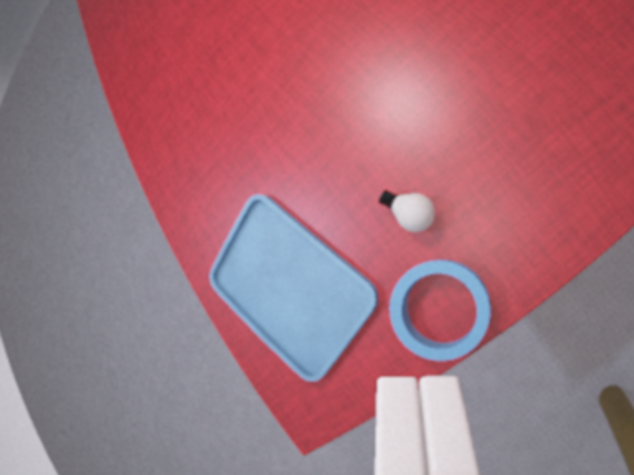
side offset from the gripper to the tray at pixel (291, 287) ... Left by 11.8 centimeters.
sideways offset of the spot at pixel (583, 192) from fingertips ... Right by 18.7 centimeters.
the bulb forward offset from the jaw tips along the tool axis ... 26.4 centimeters.
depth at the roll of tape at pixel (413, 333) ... 38.8 centimeters.
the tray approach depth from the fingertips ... 31.2 centimeters.
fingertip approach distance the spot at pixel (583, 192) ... 25.3 centimeters.
